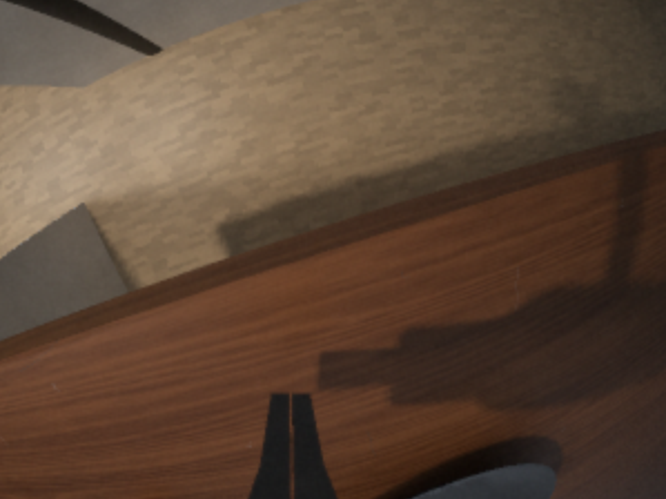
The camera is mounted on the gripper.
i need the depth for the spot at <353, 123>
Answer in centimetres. Around 83.9 centimetres.
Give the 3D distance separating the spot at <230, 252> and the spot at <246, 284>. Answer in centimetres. About 79.5 centimetres.
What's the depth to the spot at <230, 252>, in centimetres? The depth is 89.5 centimetres.
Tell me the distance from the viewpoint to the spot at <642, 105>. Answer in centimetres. Depth: 96.4 centimetres.
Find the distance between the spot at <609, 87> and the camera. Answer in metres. Estimated at 0.919 metres.
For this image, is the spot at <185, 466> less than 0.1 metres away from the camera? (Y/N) N
